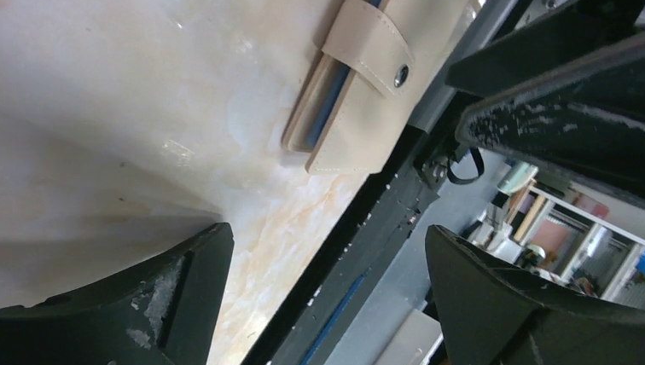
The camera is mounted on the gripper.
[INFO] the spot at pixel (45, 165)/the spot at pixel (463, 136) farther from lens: the spot at pixel (463, 136)
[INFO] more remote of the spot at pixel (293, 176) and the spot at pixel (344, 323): the spot at pixel (344, 323)
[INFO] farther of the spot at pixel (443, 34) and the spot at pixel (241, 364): the spot at pixel (241, 364)
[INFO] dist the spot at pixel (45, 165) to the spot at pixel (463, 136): 13.1 cm
